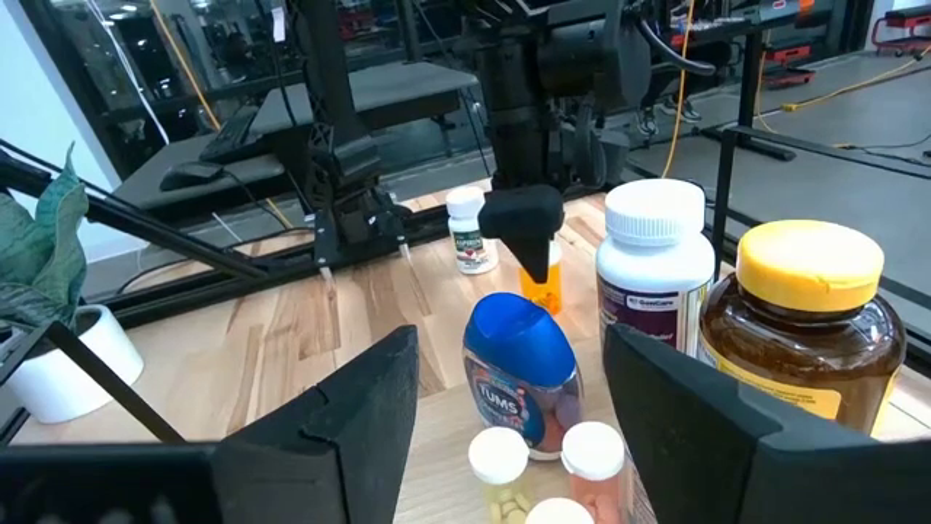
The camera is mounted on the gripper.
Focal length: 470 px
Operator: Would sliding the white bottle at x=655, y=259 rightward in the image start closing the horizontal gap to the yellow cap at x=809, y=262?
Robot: yes
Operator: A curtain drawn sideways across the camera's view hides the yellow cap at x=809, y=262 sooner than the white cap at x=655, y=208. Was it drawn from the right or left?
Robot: right
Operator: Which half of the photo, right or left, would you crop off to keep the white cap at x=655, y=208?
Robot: left
